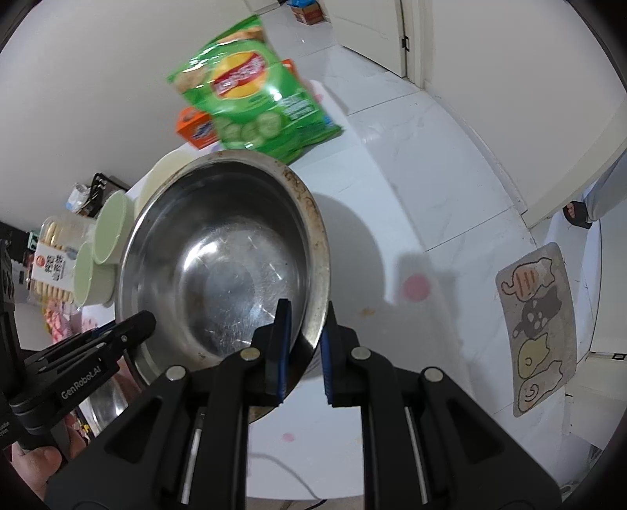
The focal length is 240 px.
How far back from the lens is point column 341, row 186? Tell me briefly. Along the camera's viewing axis, point column 341, row 186 is 241 millimeters out.
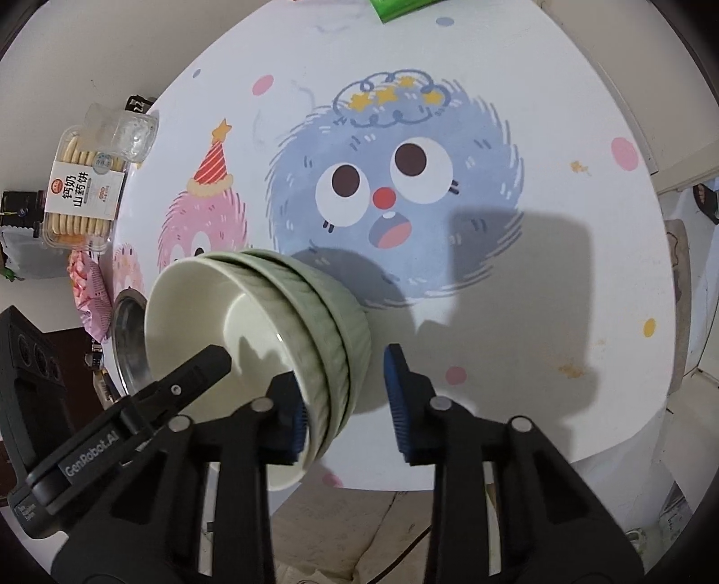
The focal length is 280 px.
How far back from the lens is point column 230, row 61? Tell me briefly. Along the camera's viewing axis, point column 230, row 61 is 224 millimeters out.
